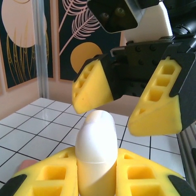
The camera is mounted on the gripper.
<question>Report the point-to-point distance between the case at (96, 143) and the spot at (70, 133). Roughly is fine.</question>
<answer>56 cm</answer>
<question>What's the distance to the case at (96, 143) from the camera position? Roughly is fine.</question>
<answer>7 cm</answer>
<question>Quick one: depth of the spot at (110, 11)? Roughly is fine.</question>
<answer>15 cm</answer>
<question>i need the depth for the spot at (70, 133)
Roughly is fine.</question>
<answer>61 cm</answer>
<question>camera to the spot at (12, 67) distance pls
Roughly is fine.</question>
<answer>70 cm</answer>
